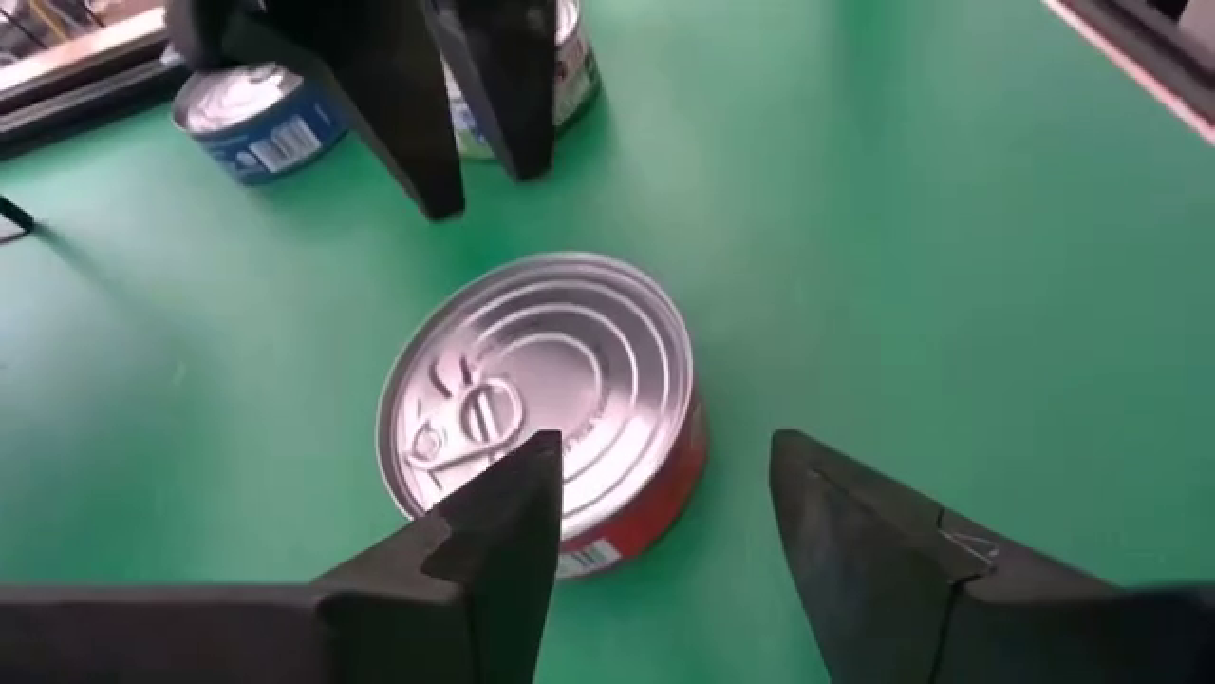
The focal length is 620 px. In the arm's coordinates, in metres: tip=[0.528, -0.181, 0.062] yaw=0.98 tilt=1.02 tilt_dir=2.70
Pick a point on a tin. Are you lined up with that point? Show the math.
Tin: at (547, 409)
Spot straight below the gripper: (708, 557)
Error right in the image ~ -0.033 m
Error up in the image ~ 0.027 m
Image right, in the arm's axes = (cos(yaw), sin(yaw)) = (cos(0.98), sin(0.98)) = (0.557, 0.830)
Image up, in the arm's axes = (-sin(yaw), cos(yaw)) = (-0.830, 0.557)
Move = error right * image right + error up * image up = -0.033 * (0.557, 0.830) + 0.027 * (-0.830, 0.557) = (-0.041, -0.012) m
Target = tip + move = (0.528, -0.181) + (-0.041, -0.012) = (0.487, -0.193) m
Distance to move = sqrt((-0.041)**2 + (-0.012)**2) = 0.043 m
Lined up (within 0.02 m)? 0.043 >= 0.02, so no
